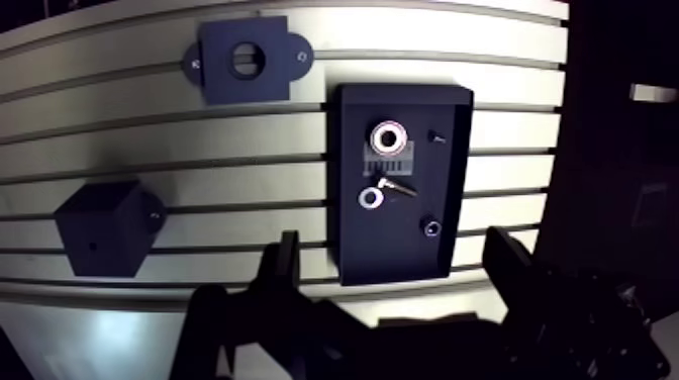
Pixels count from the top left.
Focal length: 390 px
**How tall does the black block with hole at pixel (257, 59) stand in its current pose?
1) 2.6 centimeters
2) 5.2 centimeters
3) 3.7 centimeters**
1

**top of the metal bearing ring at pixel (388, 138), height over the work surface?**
1.8 centimeters.

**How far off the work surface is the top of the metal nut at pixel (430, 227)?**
1.8 centimeters.

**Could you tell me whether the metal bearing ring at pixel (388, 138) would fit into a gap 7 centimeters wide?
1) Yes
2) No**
1

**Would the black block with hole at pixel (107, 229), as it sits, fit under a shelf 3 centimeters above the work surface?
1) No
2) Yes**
1

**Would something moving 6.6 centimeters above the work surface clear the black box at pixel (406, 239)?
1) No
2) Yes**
2

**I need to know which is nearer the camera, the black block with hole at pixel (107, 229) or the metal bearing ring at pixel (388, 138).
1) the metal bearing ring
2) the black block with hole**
2

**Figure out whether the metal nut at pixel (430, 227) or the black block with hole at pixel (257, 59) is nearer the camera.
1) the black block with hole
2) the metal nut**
1

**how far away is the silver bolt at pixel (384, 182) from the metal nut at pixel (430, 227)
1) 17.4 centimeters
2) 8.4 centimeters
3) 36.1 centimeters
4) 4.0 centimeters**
2

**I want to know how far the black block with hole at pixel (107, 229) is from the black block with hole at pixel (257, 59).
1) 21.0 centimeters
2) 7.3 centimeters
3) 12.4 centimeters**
1

